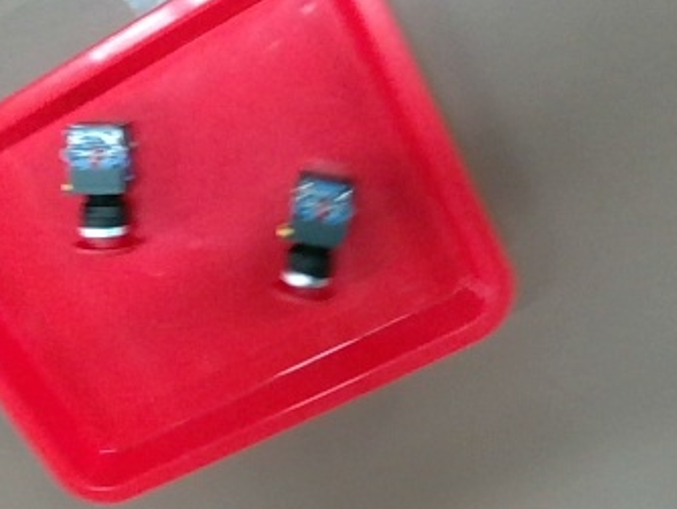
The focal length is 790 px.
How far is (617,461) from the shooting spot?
563 mm

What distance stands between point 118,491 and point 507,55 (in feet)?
1.242

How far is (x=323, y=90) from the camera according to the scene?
1.544ft

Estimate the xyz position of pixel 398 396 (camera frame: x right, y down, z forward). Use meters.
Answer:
(0.040, 0.097, 0.540)

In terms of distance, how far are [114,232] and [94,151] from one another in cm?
5.0

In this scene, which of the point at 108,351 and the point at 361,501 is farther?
the point at 361,501

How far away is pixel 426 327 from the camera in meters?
0.509

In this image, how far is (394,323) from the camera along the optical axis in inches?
20.47

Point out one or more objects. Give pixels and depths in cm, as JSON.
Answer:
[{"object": "red tray", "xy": [213, 341], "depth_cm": 52.1}]

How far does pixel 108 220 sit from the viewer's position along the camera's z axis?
1.510ft

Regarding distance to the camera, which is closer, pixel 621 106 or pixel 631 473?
pixel 621 106

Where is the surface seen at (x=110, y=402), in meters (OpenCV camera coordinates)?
(-0.159, 0.103, 0.533)

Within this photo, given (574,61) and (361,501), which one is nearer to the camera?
(574,61)

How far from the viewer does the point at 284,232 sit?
0.472 metres

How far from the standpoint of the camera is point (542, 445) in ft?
1.825

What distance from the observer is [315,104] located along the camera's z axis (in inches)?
18.63

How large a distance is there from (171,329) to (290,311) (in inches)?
3.19

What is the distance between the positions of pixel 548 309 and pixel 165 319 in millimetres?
252
